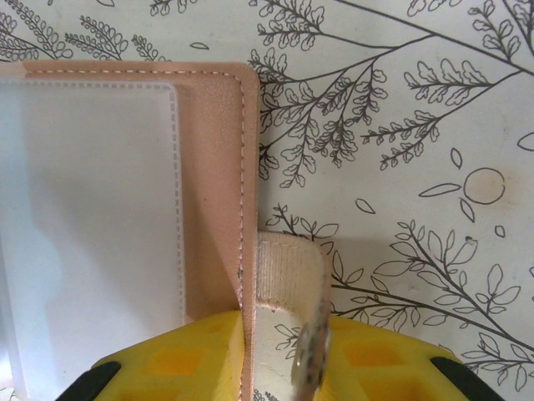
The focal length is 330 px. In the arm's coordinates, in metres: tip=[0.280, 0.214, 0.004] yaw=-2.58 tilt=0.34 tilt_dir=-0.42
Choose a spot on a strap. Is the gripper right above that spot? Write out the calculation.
Strap: pixel (294, 267)
Spot straight below the gripper: (273, 324)
Gap right in the image: about 0.006 m
Gap up in the image: about 0.017 m
Image right, in the arm's axes = (cos(yaw), sin(yaw)) = (cos(-2.58), sin(-2.58)) = (-0.846, -0.533)
Image up, in the arm's axes = (-sin(yaw), cos(yaw)) = (0.533, -0.846)
Move = gap right * image right + gap up * image up = 0.006 * (-0.846, -0.533) + 0.017 * (0.533, -0.846) = (0.004, -0.018) m
Goal = tip + move = (0.280, 0.214) + (0.004, -0.018) = (0.284, 0.196) m
Length of the move = sqrt(0.004^2 + (-0.018)^2) = 0.018 m
Lined up (within 0.02 m)? 0.018 < 0.02, so yes
